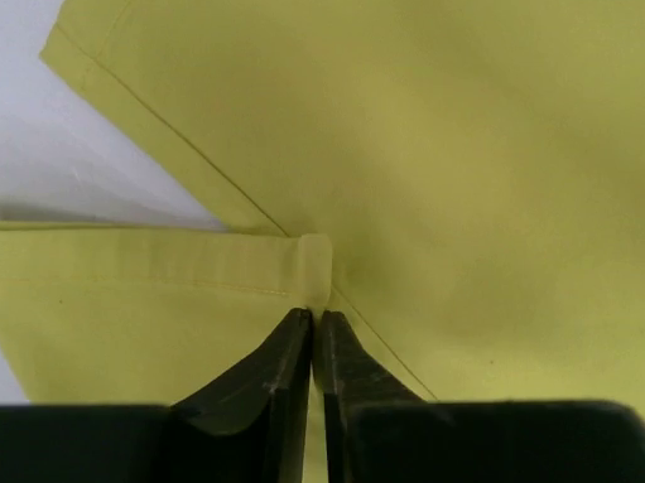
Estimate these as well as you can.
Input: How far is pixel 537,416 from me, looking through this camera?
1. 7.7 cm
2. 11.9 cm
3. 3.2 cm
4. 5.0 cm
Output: 3.
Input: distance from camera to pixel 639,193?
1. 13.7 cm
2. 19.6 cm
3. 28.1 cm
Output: 1.
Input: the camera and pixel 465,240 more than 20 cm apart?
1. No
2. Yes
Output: 1.
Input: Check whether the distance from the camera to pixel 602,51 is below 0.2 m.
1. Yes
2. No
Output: 1.
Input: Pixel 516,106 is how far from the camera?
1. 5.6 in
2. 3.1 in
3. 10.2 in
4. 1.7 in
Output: 1.
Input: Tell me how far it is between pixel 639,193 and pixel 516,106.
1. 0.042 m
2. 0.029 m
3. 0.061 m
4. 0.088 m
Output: 1.
